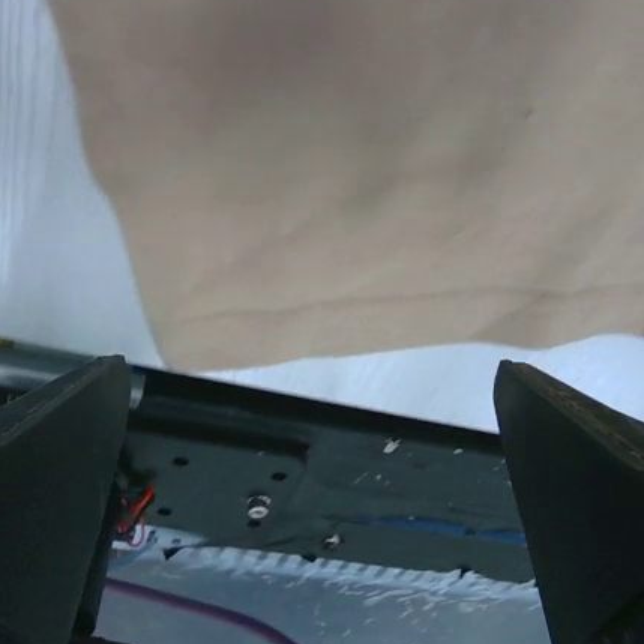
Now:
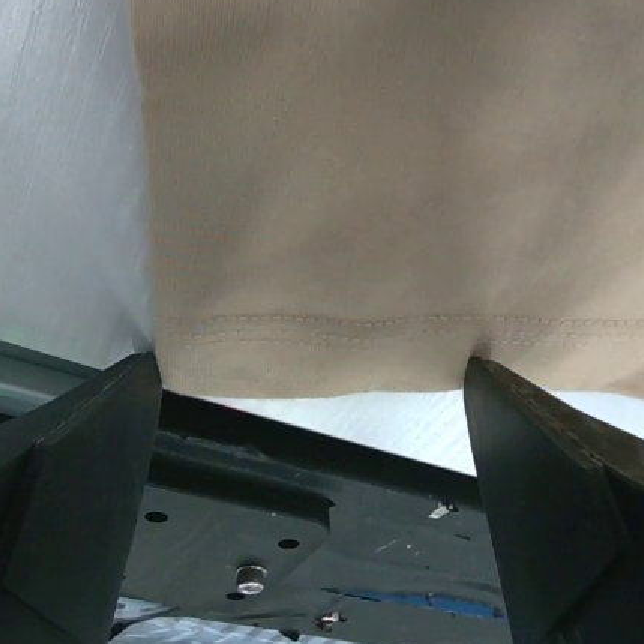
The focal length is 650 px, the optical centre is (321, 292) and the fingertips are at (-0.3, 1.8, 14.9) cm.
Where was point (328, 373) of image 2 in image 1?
[271, 348]
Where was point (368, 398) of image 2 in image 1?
[306, 363]
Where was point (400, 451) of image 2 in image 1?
[348, 403]
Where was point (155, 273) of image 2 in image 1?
[141, 295]
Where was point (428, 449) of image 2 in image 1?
[370, 400]
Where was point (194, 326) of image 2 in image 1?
[174, 326]
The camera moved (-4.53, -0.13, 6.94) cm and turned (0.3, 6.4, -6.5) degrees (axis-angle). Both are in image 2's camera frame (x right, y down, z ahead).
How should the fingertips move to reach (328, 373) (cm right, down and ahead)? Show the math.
Match in image 1: (271, 348)
Lens distortion: small
With the camera's turn undone = (271, 348) rotated by (-0.3, -6.4, 6.5) degrees = (191, 342)
Parallax in x = 191 - 328 = -137 px
Pixels from centre = 191 - 321 = -130 px
Depth = (focal length × move right - pixels from centre × move ahead) / parallax = (650 × (-4.53) - (-130) × 6.94) / (-137) = (-2944.5 - (-902.2)) / (-137) = -2042.3 / (-137) = 14.9 cm
Right of the camera = (x - centre x) × depth / focal length = (328 - 321) × 14.9 / 650 = 0.2 cm
Down from the camera = (y - centre y) × depth / focal length = (373 - 292) × 14.9 / 650 = 1.9 cm
From the fingertips = (right, down, depth) - fingertips = (0.2, 1.9, 14.9) - (-0.3, 1.8, 14.9) = (0.5, 0.1, 0.0) cm
If I closed now, would that point be between the fingertips? yes
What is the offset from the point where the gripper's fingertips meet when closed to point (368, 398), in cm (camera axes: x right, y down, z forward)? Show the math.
Match in image 1: (306, 363)
Lens distortion: small
With the camera's turn undone = (306, 363) rotated by (-0.3, -6.4, 6.5) degrees = (225, 361)
Parallax in x = 225 - 368 = -143 px
Pixels from centre = 225 - 321 = -96 px
Depth = (focal length × move right - pixels from centre × move ahead) / parallax = (650 × (-4.53) - (-96) × 6.94) / (-143) = (-2944.5 - (-666.24)) / (-143) = -2278.26 / (-143) = 15.9 cm
Right of the camera = (x - centre x) × depth / focal length = (368 - 321) × 15.9 / 650 = 1.1 cm
Down from the camera = (y - centre y) × depth / focal length = (398 - 292) × 15.9 / 650 = 2.6 cm
From the fingertips = (right, down, depth) - fingertips = (1.1, 2.6, 15.9) - (-0.3, 1.8, 14.9) = (1.4, 0.8, 1.0) cm
If I closed now, would that point be between the fingertips? maybe
